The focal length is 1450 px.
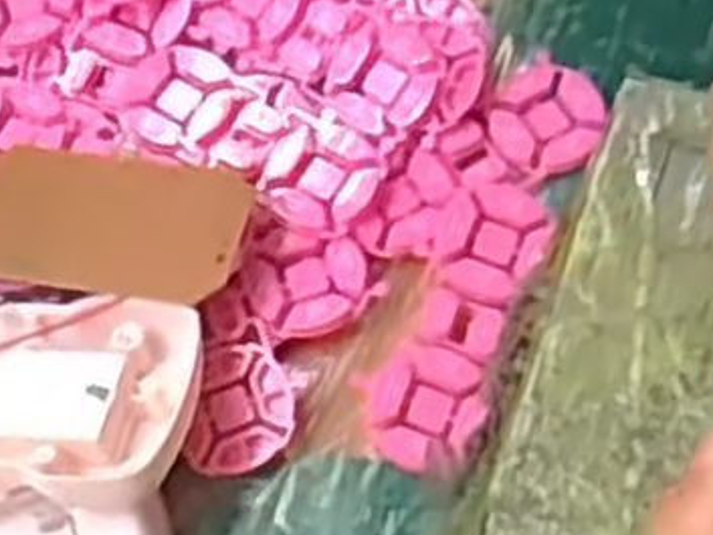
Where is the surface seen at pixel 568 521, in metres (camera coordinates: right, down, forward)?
(0.047, 0.056, 0.322)

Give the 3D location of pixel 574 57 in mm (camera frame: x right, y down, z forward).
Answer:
(60, -57, 396)

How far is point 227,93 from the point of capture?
39.0 centimetres

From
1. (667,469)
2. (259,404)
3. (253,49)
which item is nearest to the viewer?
(667,469)

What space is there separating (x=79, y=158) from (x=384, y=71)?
0.271 feet

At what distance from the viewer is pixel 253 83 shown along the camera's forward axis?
0.391 metres

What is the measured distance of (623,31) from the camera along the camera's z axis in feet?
1.307

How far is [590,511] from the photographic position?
32.2 cm

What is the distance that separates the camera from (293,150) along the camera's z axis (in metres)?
0.378

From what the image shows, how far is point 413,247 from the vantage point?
14.54 inches

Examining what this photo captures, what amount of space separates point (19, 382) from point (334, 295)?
0.079 metres

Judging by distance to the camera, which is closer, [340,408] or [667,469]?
[667,469]

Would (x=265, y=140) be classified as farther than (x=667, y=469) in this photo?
Yes

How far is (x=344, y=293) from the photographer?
366 millimetres

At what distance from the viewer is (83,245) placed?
36.4 cm

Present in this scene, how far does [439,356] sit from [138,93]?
0.109 metres

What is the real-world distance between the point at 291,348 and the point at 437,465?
49 mm

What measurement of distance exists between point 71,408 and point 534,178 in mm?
132

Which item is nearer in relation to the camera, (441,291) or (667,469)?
(667,469)

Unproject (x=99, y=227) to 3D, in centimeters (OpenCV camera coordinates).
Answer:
(-6.4, -1.0, 36.5)

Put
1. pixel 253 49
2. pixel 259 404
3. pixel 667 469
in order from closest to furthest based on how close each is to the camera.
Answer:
pixel 667 469
pixel 259 404
pixel 253 49

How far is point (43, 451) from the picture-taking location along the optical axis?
1.091 feet

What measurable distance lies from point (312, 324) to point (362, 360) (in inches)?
0.63
